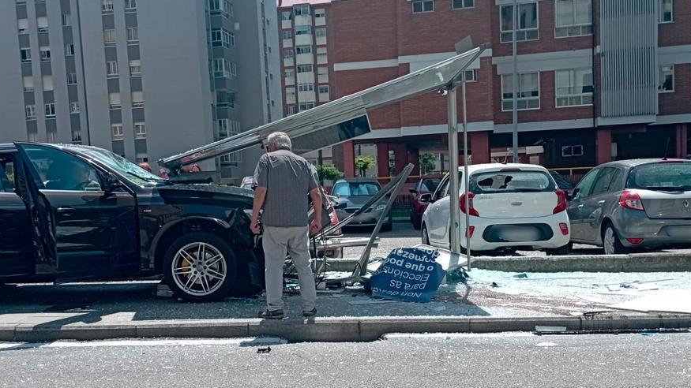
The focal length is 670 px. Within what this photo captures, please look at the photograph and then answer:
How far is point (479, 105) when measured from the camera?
32.1 metres

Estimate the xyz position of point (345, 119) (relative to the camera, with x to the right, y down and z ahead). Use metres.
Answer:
(0.00, -0.82, 7.37)

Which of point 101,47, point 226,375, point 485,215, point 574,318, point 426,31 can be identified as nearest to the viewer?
point 226,375

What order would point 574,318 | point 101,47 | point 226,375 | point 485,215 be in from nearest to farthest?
point 226,375
point 574,318
point 485,215
point 101,47

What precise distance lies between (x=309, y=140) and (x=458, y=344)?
2871mm

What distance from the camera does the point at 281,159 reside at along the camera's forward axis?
634 centimetres

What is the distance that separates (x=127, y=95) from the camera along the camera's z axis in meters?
49.7

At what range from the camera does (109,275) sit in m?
7.23

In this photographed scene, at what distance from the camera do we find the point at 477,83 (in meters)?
32.1

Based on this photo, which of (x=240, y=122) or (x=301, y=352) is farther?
(x=240, y=122)

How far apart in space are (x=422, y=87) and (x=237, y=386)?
3954mm

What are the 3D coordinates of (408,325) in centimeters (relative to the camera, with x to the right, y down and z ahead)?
(59, 122, 628)

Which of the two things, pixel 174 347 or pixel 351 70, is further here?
pixel 351 70

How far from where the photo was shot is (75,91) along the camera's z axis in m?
50.9

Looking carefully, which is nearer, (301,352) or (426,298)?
(301,352)

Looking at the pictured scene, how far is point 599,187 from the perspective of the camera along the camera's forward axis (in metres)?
10.8

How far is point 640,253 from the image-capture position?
9310 millimetres

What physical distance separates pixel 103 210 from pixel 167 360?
2354mm

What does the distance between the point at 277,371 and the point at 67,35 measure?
5161cm

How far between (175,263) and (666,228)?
6.73m

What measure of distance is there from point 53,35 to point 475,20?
34.3 metres

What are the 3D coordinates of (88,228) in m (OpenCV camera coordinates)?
(-2.75, 0.37, 7.13)

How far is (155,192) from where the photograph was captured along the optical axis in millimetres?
7306
